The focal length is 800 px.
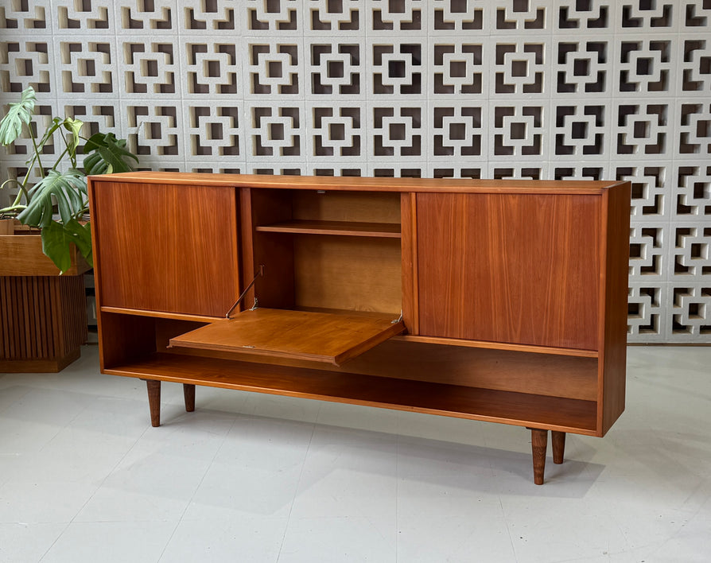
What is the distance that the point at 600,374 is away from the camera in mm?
2945

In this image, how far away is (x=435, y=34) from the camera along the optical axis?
4.90 metres

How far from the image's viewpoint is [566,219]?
2895mm

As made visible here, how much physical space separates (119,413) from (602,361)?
8.11 ft

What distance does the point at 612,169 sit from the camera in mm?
4988

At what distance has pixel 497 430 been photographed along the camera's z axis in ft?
12.5

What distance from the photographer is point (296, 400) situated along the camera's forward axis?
432 cm

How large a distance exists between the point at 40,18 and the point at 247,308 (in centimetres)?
285

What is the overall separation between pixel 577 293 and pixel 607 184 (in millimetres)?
423

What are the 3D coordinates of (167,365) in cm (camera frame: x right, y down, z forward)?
(-92, 41, 390)

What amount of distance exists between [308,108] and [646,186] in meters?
2.18

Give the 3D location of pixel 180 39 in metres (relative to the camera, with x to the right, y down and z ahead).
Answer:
(-1.11, -1.53, 5.05)

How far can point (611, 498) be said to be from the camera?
10.2ft

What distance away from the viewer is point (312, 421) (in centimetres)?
398

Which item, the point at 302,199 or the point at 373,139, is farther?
the point at 373,139

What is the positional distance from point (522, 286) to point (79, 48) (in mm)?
3685

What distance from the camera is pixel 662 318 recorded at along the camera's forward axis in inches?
203

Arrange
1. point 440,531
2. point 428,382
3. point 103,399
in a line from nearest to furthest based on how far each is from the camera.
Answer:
point 440,531 → point 428,382 → point 103,399

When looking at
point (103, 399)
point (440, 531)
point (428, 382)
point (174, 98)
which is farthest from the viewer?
point (174, 98)

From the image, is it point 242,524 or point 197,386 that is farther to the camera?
point 197,386

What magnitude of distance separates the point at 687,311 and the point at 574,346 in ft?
8.15

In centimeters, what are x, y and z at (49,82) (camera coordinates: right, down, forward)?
(-199, -129, 519)

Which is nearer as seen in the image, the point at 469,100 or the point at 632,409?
the point at 632,409
